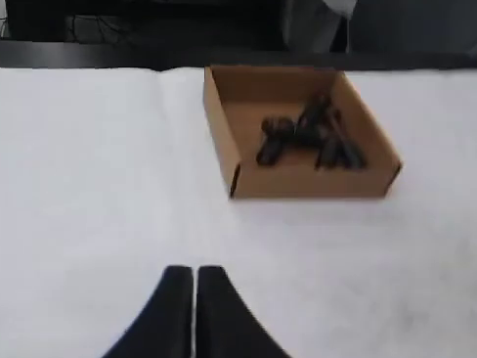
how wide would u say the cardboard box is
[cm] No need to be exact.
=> 16 centimetres
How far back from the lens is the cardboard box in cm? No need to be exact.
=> 41 centimetres
